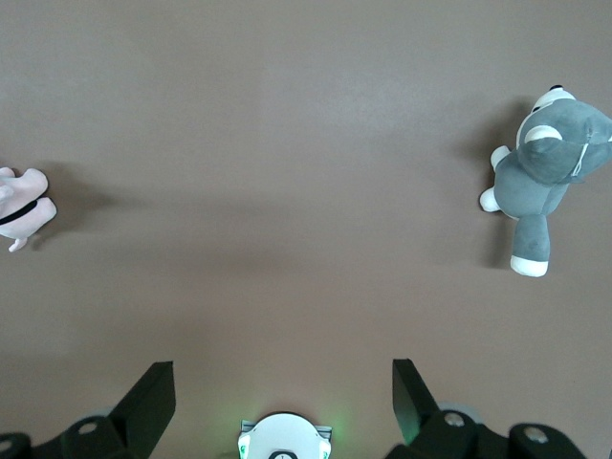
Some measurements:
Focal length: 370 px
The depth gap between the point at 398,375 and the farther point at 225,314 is 557 millimeters.
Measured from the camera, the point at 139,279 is 681 millimeters away.
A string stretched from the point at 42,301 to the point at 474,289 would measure 810 millimeters.
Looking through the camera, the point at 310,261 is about 671 millimeters away.
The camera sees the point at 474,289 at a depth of 680 millimeters.
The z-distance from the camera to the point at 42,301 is 692 millimeters.
